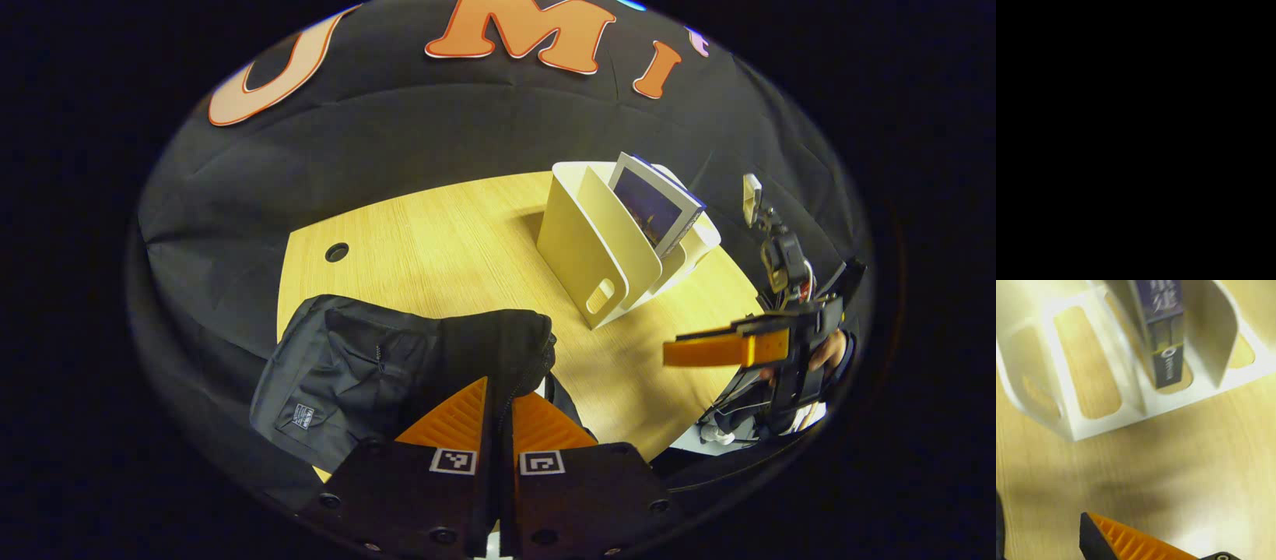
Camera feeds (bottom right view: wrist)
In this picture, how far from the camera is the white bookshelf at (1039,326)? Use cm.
Estimated at 31.8 centimeters.
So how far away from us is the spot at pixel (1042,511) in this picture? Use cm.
About 26.6 centimeters.
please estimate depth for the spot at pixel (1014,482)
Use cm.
Looks like 27.9 centimeters.
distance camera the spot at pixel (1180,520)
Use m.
I'd estimate 0.245 meters.
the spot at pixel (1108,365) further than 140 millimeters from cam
Yes.
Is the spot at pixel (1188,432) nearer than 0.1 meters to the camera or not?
No.
